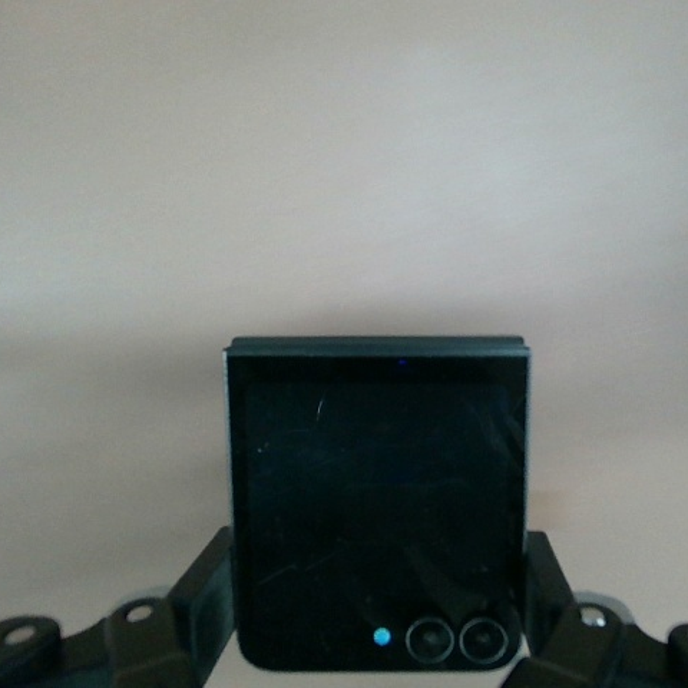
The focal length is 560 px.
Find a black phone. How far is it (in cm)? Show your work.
Position in the image: (377, 447)
Opposite edges: (232, 503), (525, 503)
Size in the image = 525 - 232 = 293 px
True size ≈ 7.4 cm
Depth = focal length · true size / size in the image = 560 · 7.4 / 293 = 14.1 cm
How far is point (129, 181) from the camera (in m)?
0.28
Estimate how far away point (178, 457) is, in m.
0.30
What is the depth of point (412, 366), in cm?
13.4
